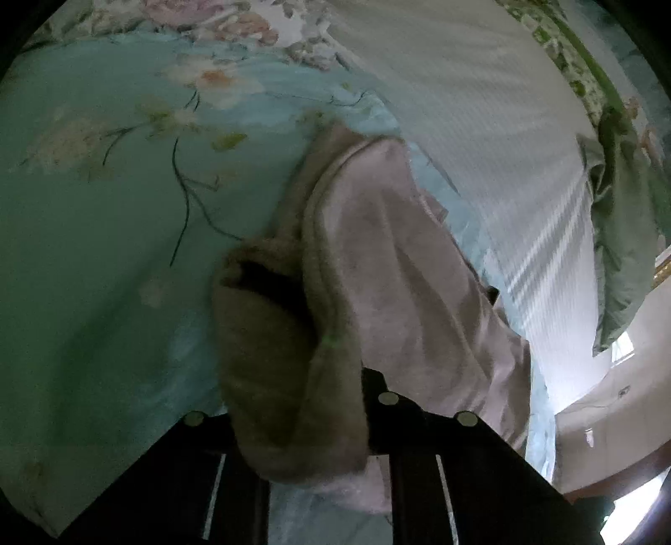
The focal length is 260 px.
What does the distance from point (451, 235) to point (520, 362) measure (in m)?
0.25

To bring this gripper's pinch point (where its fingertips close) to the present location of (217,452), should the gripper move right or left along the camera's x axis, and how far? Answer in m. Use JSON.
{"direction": "left", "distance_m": 0.032}

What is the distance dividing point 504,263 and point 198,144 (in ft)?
1.65

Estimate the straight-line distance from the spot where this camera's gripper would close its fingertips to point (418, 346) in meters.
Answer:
0.07

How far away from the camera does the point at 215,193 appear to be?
4.96 inches

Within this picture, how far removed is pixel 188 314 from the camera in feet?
0.32

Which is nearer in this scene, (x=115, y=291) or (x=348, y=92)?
(x=115, y=291)

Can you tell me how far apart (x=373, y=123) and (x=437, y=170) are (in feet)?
0.51

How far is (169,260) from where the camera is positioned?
9.9 centimetres

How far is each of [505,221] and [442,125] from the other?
19.9 centimetres

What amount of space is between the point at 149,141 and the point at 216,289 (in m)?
0.10

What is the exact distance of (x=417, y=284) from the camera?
192 millimetres

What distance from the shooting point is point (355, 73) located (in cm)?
30.9

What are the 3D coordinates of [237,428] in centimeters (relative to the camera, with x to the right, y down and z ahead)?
(-2.9, 4.5, 6.6)

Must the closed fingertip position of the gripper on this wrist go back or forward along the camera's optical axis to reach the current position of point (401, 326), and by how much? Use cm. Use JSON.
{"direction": "forward", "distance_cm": 3.3}

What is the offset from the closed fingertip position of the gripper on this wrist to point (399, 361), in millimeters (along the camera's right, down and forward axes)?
(43, 16, 24)

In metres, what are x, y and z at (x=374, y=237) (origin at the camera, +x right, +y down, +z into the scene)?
(0.030, -0.030, 0.176)

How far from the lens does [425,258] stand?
21.6 cm

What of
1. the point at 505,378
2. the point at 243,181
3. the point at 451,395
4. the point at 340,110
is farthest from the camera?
the point at 505,378

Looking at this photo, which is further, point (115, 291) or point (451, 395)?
point (451, 395)

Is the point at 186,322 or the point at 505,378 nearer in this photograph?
the point at 186,322

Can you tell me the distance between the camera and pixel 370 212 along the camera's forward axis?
0.602 feet

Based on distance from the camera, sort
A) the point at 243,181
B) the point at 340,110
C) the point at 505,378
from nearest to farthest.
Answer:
the point at 243,181
the point at 340,110
the point at 505,378

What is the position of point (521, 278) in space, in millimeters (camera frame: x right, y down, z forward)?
(382, -4, 422)

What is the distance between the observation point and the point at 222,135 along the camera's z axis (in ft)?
0.46

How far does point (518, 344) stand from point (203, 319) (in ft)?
1.46

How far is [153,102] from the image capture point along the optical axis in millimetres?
115
